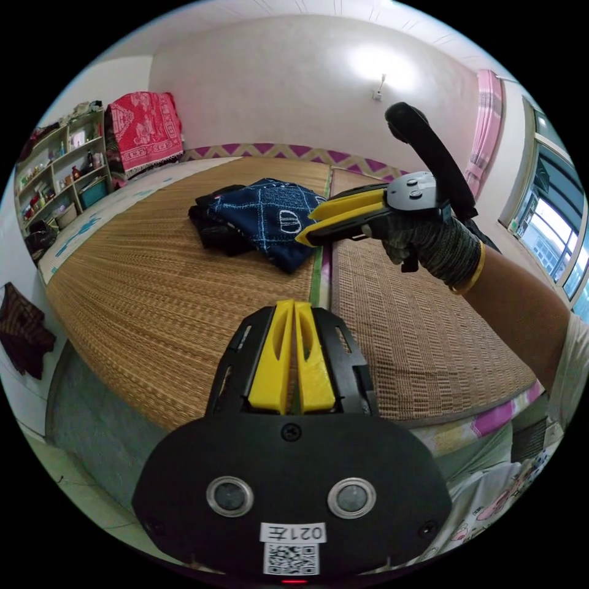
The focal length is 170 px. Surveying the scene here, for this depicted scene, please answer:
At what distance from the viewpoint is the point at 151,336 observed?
0.744 ft

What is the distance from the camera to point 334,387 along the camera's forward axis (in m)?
0.068

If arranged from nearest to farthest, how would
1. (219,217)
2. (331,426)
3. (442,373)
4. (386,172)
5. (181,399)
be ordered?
(331,426) → (181,399) → (442,373) → (219,217) → (386,172)

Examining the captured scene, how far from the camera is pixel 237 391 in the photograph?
0.064 metres

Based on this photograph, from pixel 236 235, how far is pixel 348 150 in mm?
1961

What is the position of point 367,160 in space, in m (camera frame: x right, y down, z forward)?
(0.777, -1.555, 1.456)

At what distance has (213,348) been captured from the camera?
0.237 m

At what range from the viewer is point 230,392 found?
0.063 meters

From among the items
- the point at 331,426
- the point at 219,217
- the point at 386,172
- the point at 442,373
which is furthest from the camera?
the point at 386,172

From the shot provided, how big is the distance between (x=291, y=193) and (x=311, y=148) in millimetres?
1713

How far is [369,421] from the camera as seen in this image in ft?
0.158

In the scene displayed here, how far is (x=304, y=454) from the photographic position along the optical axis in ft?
0.130

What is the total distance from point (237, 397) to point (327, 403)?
0.121ft

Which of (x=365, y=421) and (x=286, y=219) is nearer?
(x=365, y=421)

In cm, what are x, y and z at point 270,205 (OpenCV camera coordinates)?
(-7.2, -24.4, 40.4)

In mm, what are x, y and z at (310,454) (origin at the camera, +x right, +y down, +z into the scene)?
(4, 47, 40)

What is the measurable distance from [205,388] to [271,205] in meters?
0.423

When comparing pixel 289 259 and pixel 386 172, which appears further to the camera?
pixel 386 172

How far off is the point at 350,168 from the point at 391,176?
1.583ft

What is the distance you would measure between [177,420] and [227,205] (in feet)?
1.520

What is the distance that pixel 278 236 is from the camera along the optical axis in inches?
14.66

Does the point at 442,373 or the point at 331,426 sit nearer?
the point at 331,426

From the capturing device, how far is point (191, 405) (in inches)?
7.03
